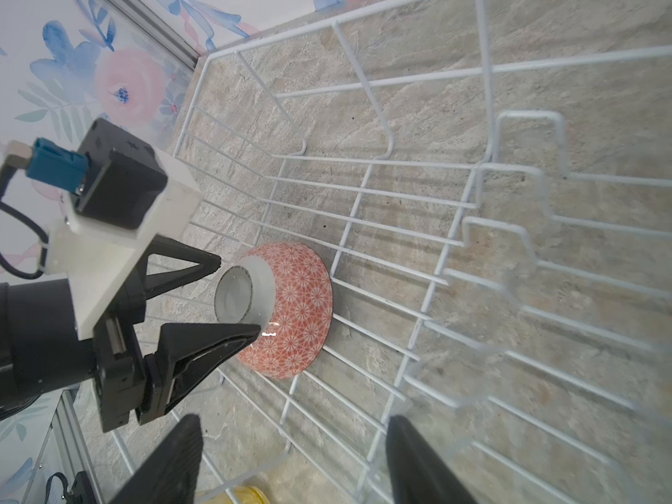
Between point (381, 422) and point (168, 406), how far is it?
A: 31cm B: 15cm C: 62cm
B

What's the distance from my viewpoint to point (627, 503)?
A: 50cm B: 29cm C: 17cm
C

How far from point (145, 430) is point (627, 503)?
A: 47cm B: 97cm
A

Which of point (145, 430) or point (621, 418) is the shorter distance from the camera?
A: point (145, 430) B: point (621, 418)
B

